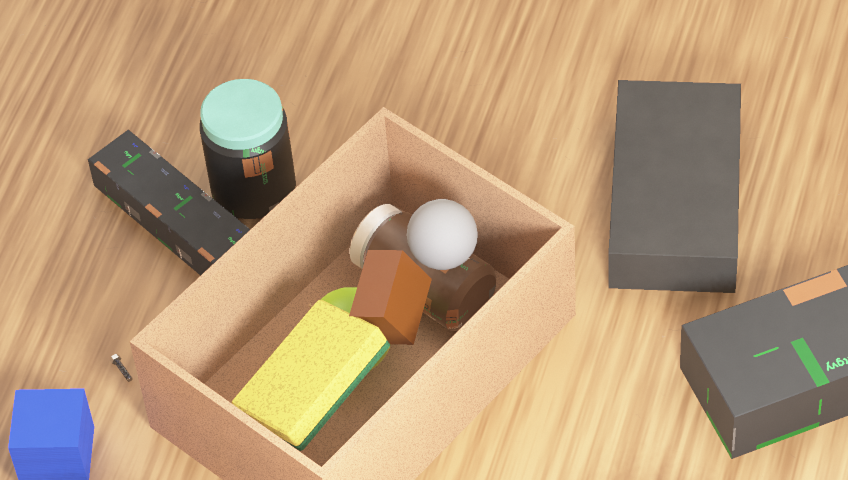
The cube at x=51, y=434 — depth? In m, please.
Approximately 2.13 meters.

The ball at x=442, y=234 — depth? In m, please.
Approximately 2.15 meters.

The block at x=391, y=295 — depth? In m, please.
Approximately 2.11 meters.

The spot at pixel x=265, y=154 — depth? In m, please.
Approximately 2.25 meters.

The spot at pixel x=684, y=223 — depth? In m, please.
Approximately 2.23 meters.

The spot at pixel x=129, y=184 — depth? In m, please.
Approximately 2.30 meters.

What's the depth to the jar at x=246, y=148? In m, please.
Approximately 2.24 meters.

